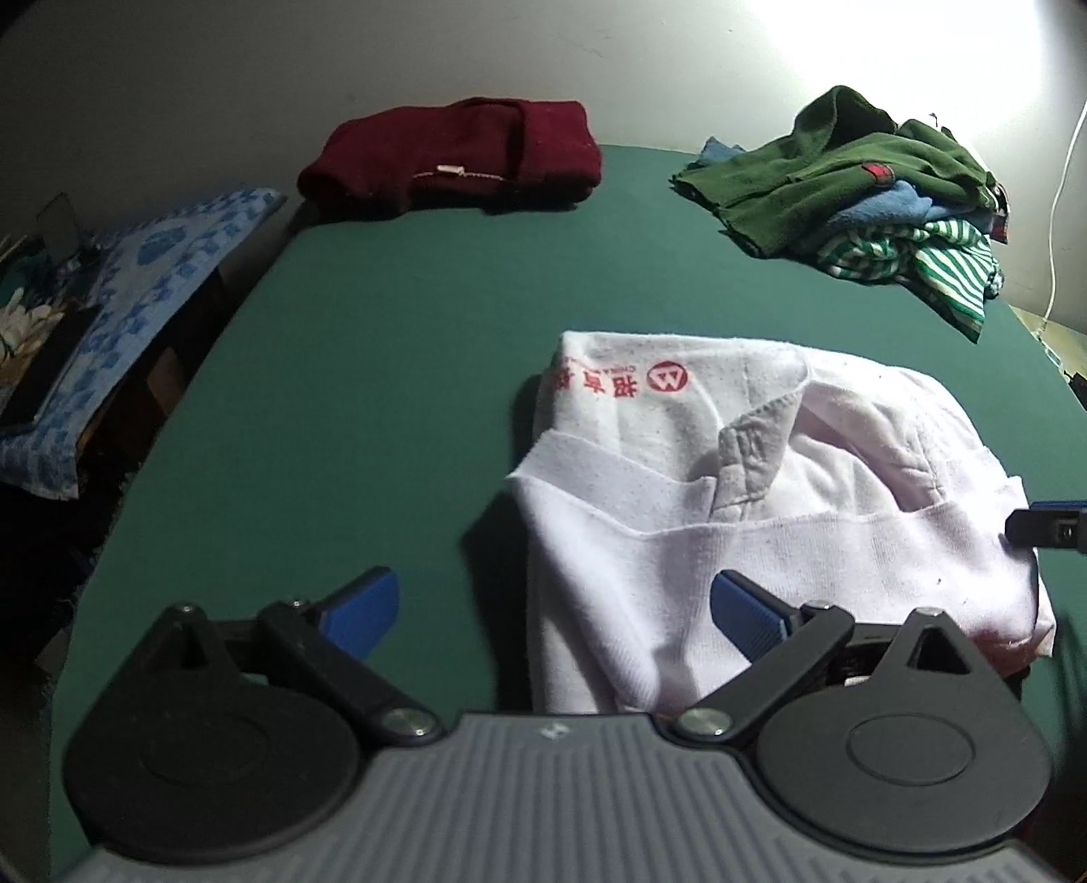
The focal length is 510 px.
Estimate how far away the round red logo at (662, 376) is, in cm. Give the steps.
True size ≈ 1.9 cm
Endpoints: (647, 376), (688, 376)
Size in the image = 688 − 647 = 41 px
Depth = focal length × true size / size in the image = 510 × 1.9 / 41 = 23.6 cm
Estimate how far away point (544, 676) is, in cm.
15.6
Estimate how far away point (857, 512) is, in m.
0.190
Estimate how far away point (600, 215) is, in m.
0.411
